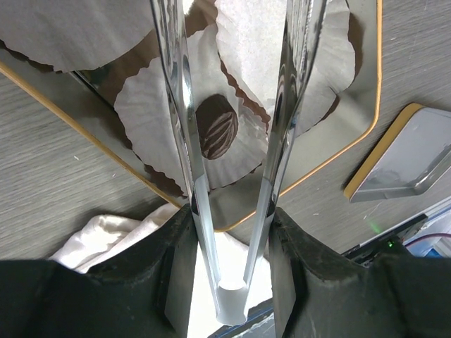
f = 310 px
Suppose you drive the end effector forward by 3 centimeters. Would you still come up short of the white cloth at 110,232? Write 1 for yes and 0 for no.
0
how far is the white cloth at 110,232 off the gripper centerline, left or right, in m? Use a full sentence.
The side-to-side move that centers the gripper on the white cloth at 110,232 is 0.077 meters to the left.
